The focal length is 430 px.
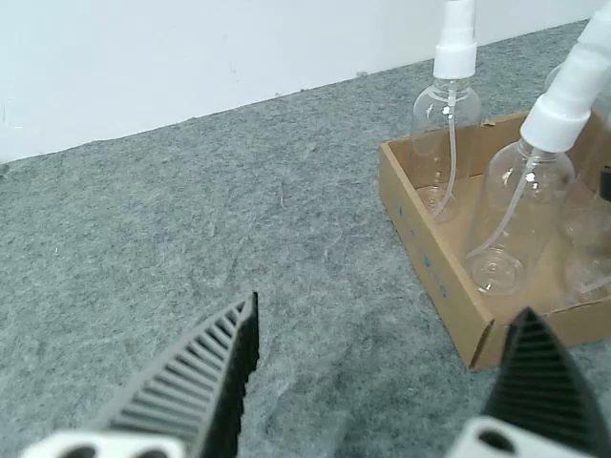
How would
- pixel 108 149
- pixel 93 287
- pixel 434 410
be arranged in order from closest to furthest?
pixel 434 410 < pixel 93 287 < pixel 108 149

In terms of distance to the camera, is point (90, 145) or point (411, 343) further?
point (90, 145)

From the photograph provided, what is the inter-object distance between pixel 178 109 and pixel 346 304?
11.69 inches

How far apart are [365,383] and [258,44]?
0.340 m

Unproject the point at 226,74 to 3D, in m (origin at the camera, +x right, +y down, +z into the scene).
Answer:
(-0.080, -0.162, 0.443)

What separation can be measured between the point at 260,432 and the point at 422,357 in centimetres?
10.1

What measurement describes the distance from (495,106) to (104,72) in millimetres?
377

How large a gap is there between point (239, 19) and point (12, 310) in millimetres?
313

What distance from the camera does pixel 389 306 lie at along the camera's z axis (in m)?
0.274

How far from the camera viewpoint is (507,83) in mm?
439

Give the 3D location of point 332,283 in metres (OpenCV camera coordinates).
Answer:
(0.019, 0.034, 0.289)

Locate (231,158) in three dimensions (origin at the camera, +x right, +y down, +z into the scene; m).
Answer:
(-0.066, -0.067, 0.386)

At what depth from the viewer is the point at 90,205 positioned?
1.207 ft

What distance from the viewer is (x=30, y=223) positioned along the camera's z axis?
36.2cm

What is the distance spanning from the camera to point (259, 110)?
0.431 metres

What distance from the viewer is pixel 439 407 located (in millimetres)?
232

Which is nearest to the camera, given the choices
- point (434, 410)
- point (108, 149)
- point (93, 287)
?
point (434, 410)

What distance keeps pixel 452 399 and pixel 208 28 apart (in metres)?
0.375

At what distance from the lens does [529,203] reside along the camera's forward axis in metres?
0.235

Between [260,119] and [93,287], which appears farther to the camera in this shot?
[260,119]

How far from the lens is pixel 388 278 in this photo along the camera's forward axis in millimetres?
287

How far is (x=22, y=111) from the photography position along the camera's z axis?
0.417 meters
